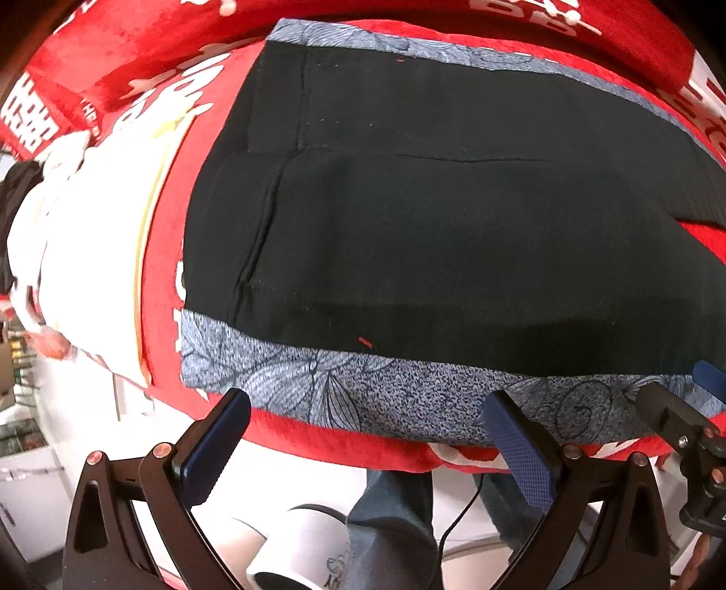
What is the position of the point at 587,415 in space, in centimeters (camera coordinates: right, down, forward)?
(14.3, 6.9, 12.8)

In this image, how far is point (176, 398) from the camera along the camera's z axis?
214 mm

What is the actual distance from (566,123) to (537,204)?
97mm

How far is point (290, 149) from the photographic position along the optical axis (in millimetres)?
150

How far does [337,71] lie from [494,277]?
0.625 feet

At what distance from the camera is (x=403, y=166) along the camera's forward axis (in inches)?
5.84

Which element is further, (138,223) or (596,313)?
(138,223)

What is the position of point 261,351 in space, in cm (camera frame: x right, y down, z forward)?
(-6.1, 2.5, 15.7)

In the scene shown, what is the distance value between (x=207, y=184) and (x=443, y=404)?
0.207 meters

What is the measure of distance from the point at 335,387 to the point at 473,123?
0.197 m

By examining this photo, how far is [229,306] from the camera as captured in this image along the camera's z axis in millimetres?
152

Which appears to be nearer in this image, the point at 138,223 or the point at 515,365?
the point at 515,365

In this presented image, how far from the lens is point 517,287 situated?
137 millimetres

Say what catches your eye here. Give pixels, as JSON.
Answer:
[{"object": "black cable", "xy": [458, 518]}, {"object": "cloth", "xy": [91, 272]}]

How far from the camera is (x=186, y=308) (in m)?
0.160

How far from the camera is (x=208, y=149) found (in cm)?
19.9

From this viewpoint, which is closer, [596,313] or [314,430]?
[596,313]

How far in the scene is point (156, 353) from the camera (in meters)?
0.206
